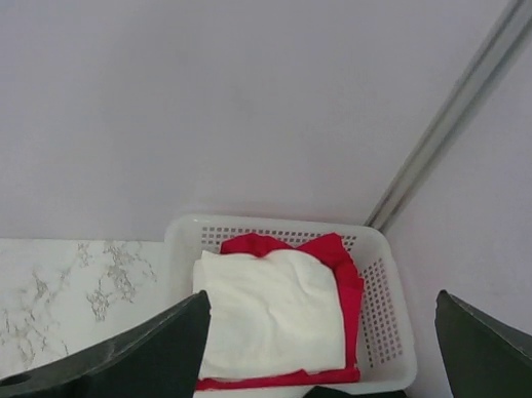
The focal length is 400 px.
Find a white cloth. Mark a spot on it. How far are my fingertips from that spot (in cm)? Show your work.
Where the fingertips would meet: at (320, 303), depth ≈ 14.9 cm
White cloth: at (276, 325), depth ≈ 58.4 cm
Ahead = object depth - fingertip depth = 58.4 - 14.9 = 43.5 cm
Right of the fingertips ≈ -6.9 cm
Down from the fingertips ≈ 9.4 cm
Straight-line distance = sqrt(ahead^2 + right^2 + down^2) = sqrt(43.5^2 + (-6.9)^2 + 9.4^2) = 45.0 cm
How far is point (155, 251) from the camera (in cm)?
64.7
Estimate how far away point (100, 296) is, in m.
0.586
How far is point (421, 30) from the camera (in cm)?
40.5
